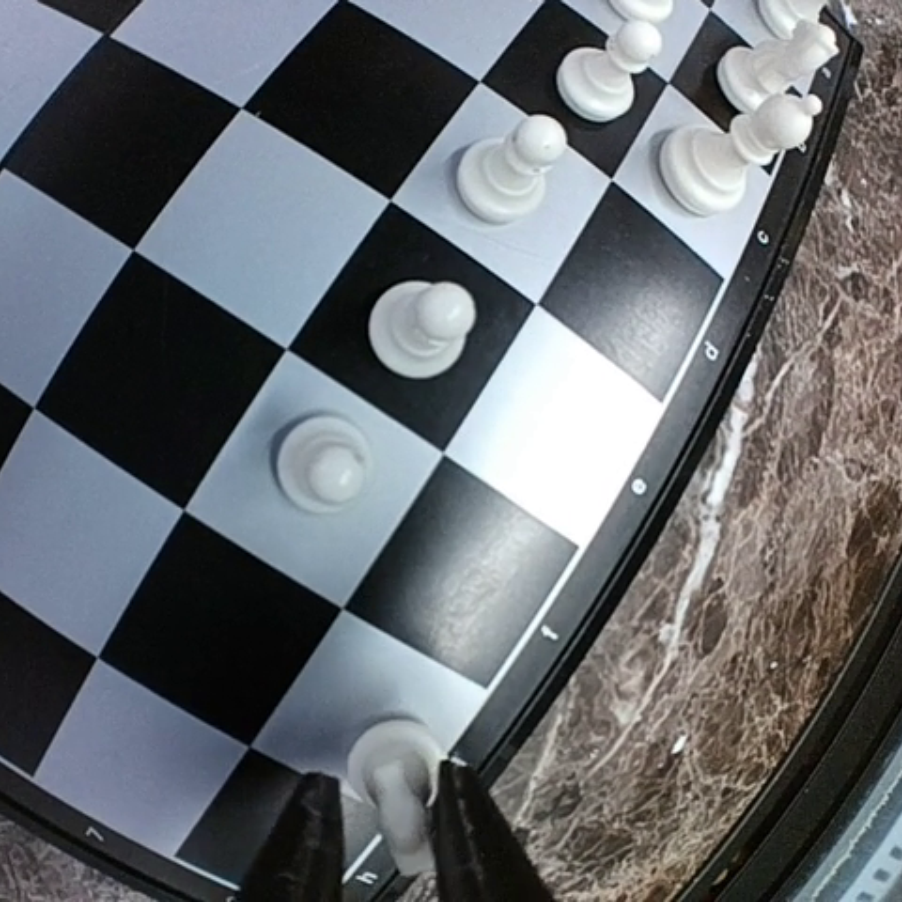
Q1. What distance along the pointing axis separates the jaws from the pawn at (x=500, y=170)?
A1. Approx. 4.9 cm.

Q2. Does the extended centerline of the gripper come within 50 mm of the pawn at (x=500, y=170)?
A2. No.

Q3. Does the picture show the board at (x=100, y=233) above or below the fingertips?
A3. In the picture, the board at (x=100, y=233) is above the fingertips.

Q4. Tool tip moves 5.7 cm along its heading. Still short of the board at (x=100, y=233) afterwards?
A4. No.

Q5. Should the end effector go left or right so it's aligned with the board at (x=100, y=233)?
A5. It's left for the board at (x=100, y=233).

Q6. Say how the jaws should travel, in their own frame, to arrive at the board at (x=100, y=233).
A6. It's 4.9 cm to the left, 8.1 cm up and 4.3 cm forward in the gripper's frame.

